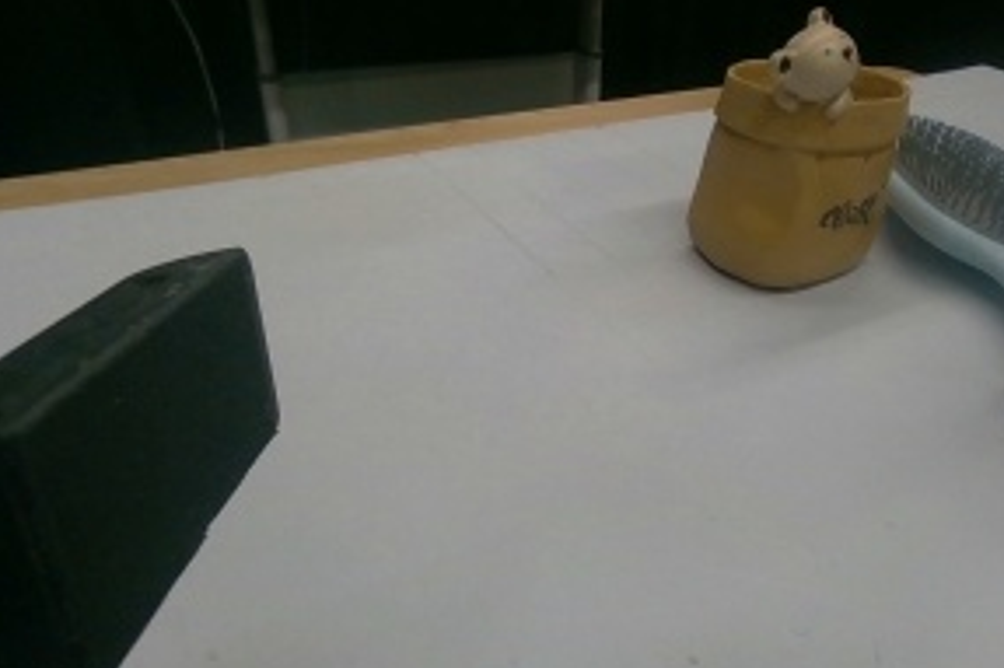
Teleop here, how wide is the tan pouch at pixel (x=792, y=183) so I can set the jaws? around 73 millimetres
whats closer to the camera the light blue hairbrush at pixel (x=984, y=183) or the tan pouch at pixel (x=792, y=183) the tan pouch
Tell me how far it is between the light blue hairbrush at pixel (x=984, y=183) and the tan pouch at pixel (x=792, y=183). around 112 millimetres
